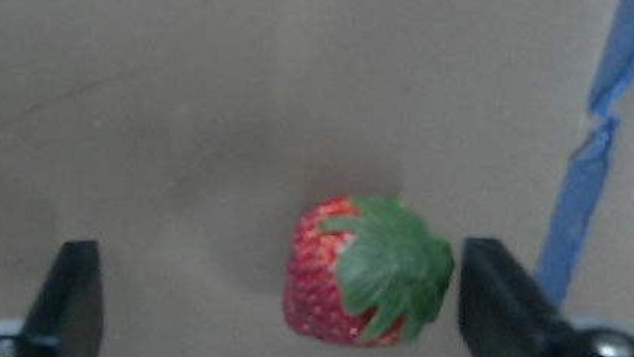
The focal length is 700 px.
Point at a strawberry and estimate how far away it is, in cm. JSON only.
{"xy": [369, 272], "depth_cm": 12.8}
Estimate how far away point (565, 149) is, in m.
0.152
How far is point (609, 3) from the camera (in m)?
0.140
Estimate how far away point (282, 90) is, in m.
0.142
